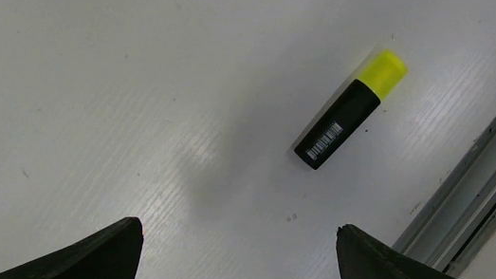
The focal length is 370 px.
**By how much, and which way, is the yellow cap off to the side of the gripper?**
Taken left-right from the claw, the yellow cap is located 4 inches to the right.

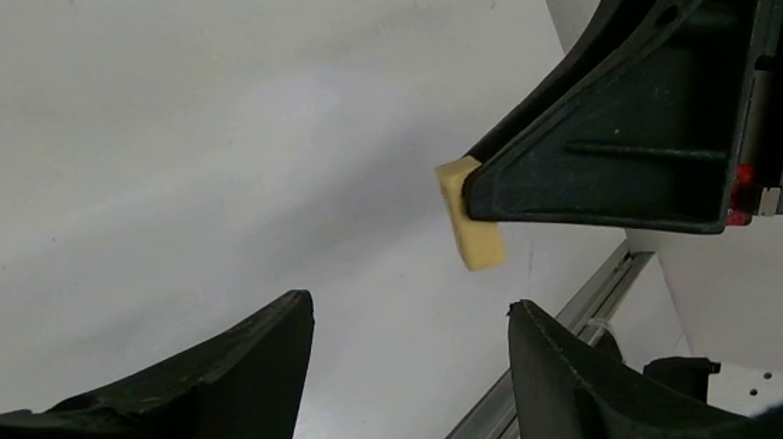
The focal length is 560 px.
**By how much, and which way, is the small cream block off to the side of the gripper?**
Taken left-right from the claw, the small cream block is located 1 inch to the right.

